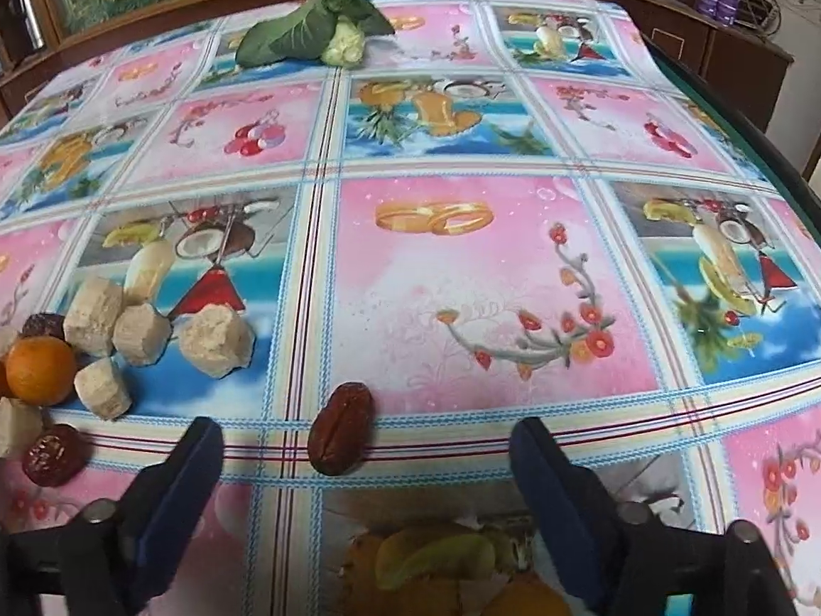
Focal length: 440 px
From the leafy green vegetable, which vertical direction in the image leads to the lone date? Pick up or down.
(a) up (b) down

b

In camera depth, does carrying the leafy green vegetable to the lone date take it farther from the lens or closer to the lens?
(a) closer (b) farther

a

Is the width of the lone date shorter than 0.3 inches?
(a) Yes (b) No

b

